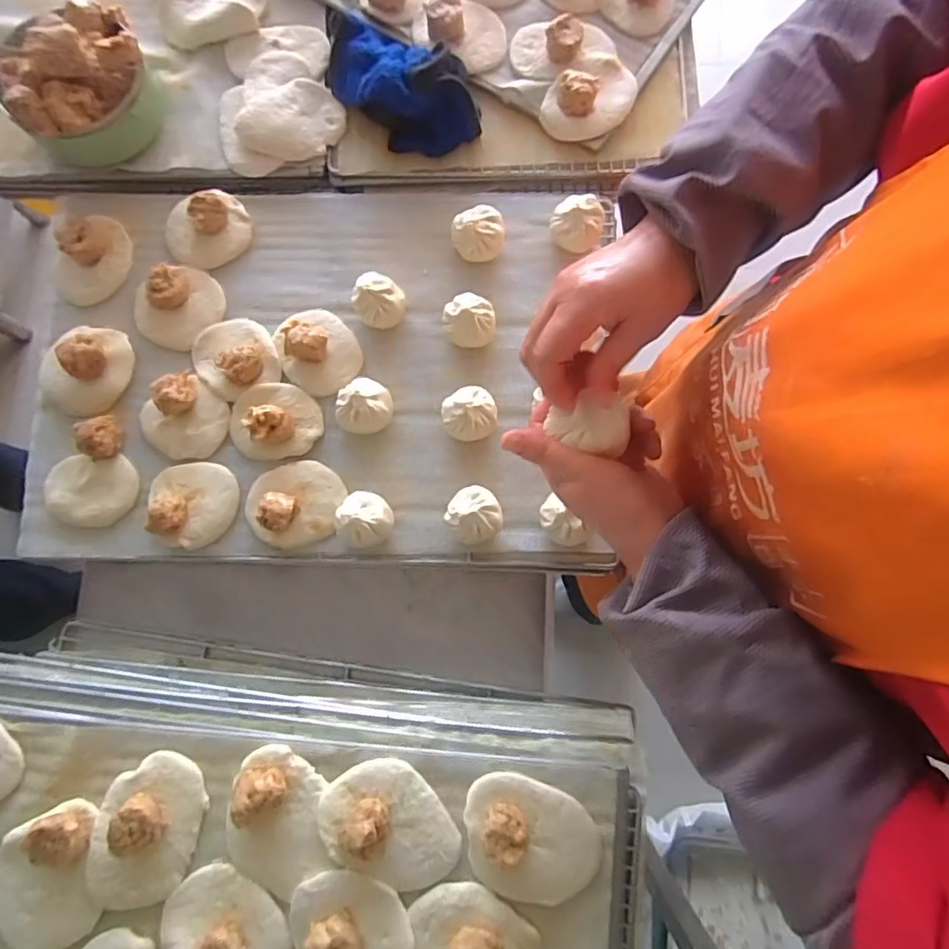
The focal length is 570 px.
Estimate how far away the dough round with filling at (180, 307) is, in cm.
58.8
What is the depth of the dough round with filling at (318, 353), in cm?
57.9
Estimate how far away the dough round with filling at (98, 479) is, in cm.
55.9
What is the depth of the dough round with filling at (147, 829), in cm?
43.7
